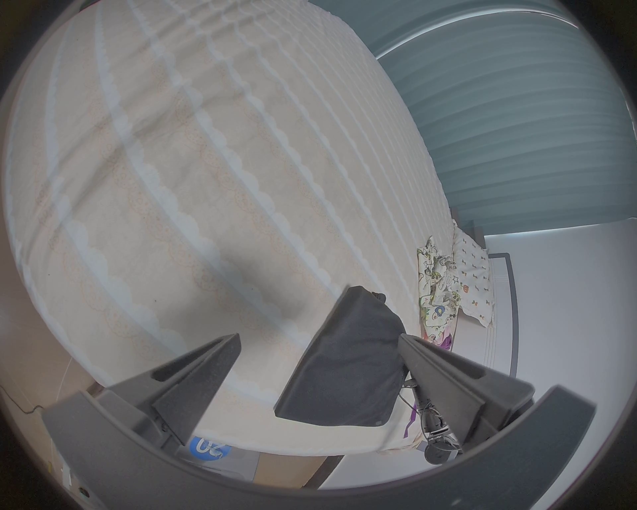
Input: At what distance from the camera does the point at [314, 394] appear in m? Answer in JSON.
Output: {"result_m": 0.179}
Input: Let me check the distance from the point at [314, 394] to the point at [363, 320]. (in m) Answer in JSON.
Output: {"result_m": 0.119}
Input: Depth to the point at [257, 399], please. (in m) Answer in JSON.
Output: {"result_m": 0.143}
Input: i need the depth for the point at [271, 115]
(in m) Answer in JSON.
Output: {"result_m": 0.181}
Input: i need the depth for the point at [332, 310]
(in m) Answer in JSON.
Output: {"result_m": 0.225}
Input: From the camera's viewpoint, is the point at [167, 301] closer in than the point at [296, 401]? Answer in JSON.
Output: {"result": true}
